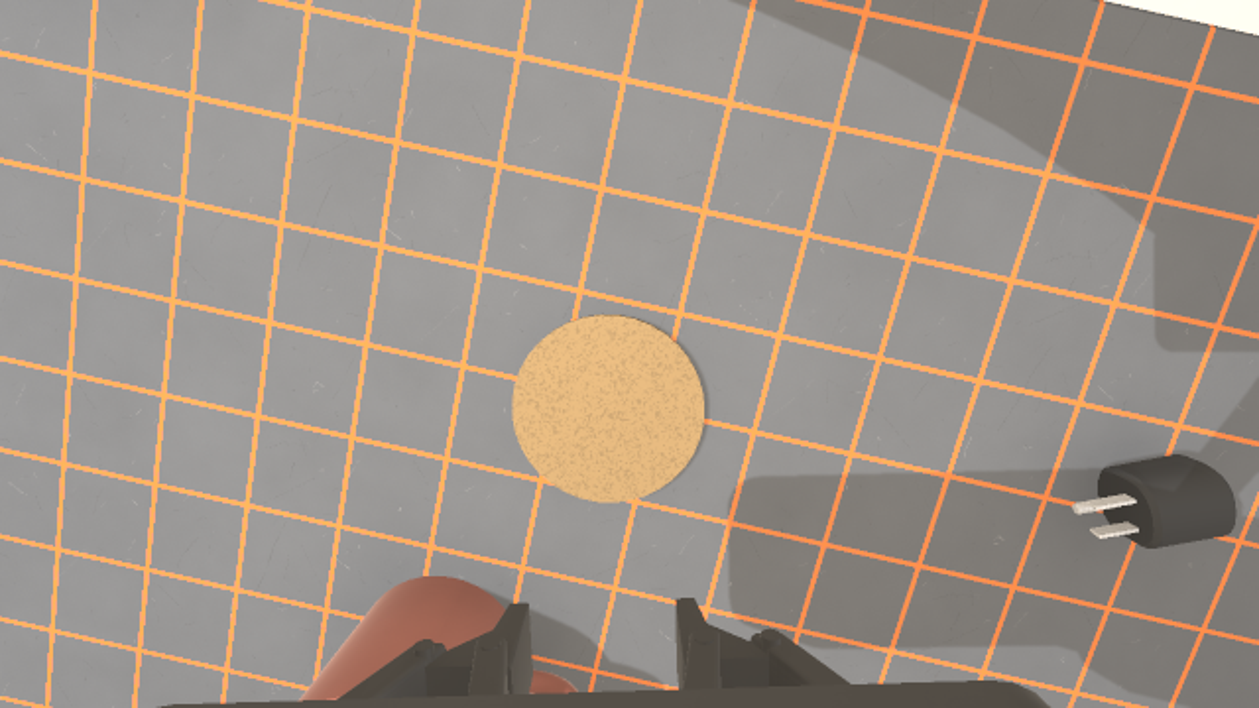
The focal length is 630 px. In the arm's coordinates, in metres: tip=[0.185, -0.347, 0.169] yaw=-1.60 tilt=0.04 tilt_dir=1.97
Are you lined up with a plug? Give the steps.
Plug: at (1163, 502)
Going straight down, the gripper lands at: (625, 473)
Gap right in the image ≈ 0.214 m
Gap up in the image ≈ -0.005 m
Image right, in the arm's axes = (cos(yaw), sin(yaw)) = (cos(-1.60), sin(-1.60)) = (-0.029, -1.000)
Image up, in the arm's axes = (-sin(yaw), cos(yaw)) = (1.000, -0.029)
Move = gap right * image right + gap up * image up = 0.214 * (-0.029, -1.000) + (-0.005) * (1.000, -0.029) = (-0.011, -0.214) m
New position = tip + move = (0.185, -0.347) + (-0.011, -0.214) = (0.174, -0.561) m
Length of the move = sqrt((-0.011)^2 + (-0.214)^2) = 0.214 m
Lined up (within 0.02 m)? 0.214 >= 0.02, so no
